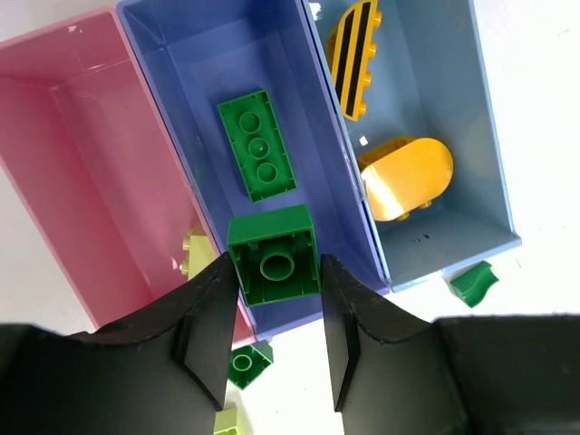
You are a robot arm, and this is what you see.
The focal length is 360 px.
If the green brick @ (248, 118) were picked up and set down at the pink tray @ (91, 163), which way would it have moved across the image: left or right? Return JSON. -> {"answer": "left"}
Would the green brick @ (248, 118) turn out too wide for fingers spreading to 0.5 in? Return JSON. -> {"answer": true}
